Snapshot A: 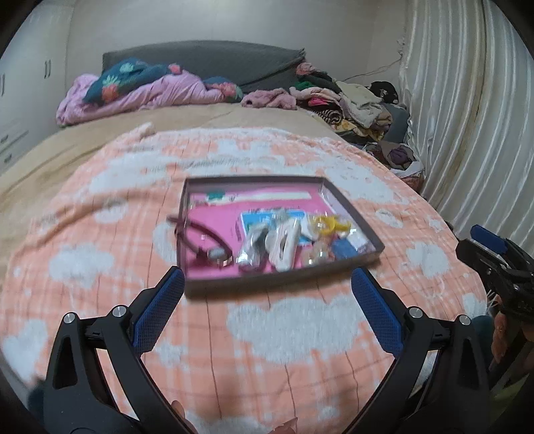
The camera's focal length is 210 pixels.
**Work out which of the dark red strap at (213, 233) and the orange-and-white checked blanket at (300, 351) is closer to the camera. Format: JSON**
{"result": "orange-and-white checked blanket"}

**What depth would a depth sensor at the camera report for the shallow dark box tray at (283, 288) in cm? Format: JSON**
{"result_cm": 25.6}

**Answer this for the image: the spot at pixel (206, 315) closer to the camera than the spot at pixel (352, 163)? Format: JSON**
{"result": true}

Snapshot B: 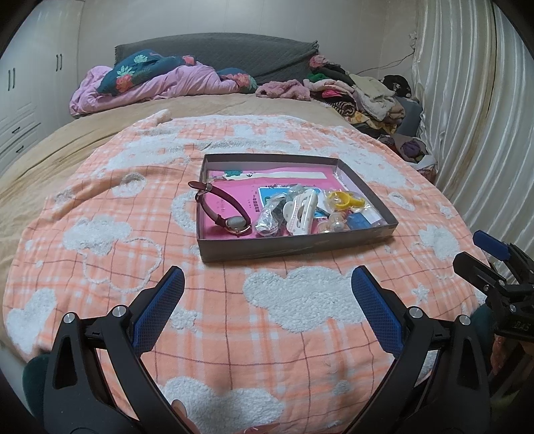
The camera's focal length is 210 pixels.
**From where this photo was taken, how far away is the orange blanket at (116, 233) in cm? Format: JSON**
{"result_cm": 24.1}

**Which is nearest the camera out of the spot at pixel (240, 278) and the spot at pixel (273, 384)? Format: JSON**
{"result": "spot at pixel (273, 384)"}

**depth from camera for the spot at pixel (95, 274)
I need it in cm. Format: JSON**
{"result_cm": 18.9}

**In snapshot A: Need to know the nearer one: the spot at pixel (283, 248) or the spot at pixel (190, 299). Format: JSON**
{"result": "spot at pixel (190, 299)"}

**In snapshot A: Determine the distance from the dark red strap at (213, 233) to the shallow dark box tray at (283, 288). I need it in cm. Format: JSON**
{"result_cm": 11.4}

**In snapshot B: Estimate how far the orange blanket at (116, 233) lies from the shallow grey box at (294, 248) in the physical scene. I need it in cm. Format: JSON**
{"result_cm": 25.3}

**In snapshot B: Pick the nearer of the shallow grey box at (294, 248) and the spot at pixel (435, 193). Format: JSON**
{"result": "shallow grey box at (294, 248)"}

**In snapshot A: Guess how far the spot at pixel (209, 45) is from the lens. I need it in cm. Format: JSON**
{"result_cm": 147.0}

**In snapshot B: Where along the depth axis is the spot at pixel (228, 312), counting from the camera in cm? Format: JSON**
{"result_cm": 19.6}

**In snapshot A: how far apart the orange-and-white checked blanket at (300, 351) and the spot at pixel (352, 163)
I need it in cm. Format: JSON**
{"result_cm": 65.0}

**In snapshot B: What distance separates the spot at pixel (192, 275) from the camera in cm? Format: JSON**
{"result_cm": 22.1}

